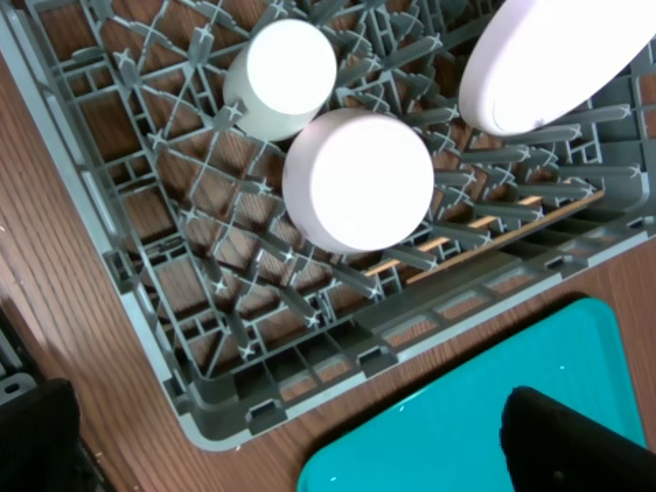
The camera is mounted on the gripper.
Q1. Tell which is farther away: the point at (28, 342) or the point at (279, 451).
A1. The point at (279, 451) is the more distant one.

Q2. At what distance from the camera does the point at (320, 67) appear?
A2. I'd say 27.7 centimetres.

Q3. How distant is the point at (26, 111) from the point at (279, 451)?
A3. About 38.1 centimetres, straight-line.

Q4. The point at (611, 271) or the point at (26, 111): which one is nearer the camera?
A4. Pretty sure it's the point at (26, 111).

Q5. How much farther off is the point at (377, 282) than the point at (427, 164)?
A5. The point at (377, 282) is farther by 9.5 centimetres.

Q6. For the log: distance between the point at (28, 342) and the point at (611, 271)?
A6. The distance is about 61.9 centimetres.

